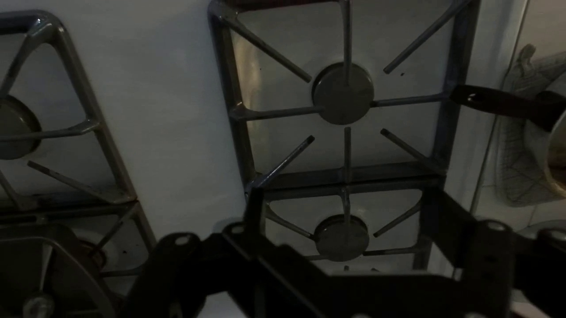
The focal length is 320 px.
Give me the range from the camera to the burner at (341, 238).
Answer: 472 millimeters
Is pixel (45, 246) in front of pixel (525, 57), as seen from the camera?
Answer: no
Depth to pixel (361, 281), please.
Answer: 93 millimeters
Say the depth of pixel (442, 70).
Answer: 358 millimeters
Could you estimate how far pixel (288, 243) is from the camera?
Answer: 490 millimeters
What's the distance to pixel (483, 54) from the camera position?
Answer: 339 millimeters
